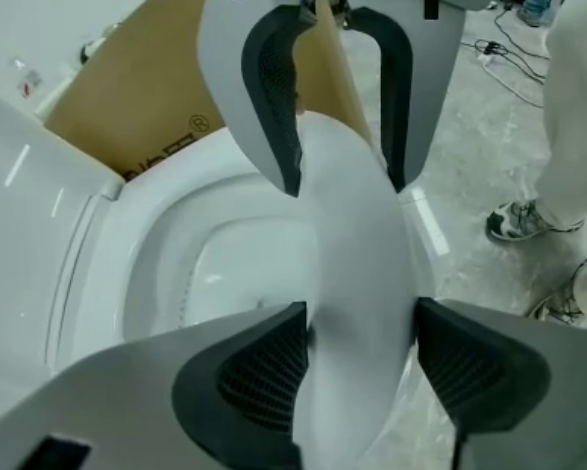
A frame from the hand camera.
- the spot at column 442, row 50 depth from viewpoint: 59 millimetres.
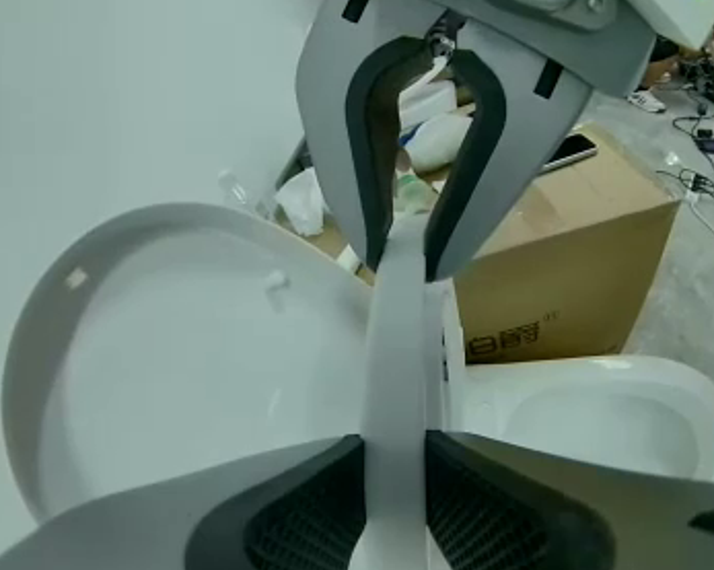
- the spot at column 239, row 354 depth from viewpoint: 275 millimetres.
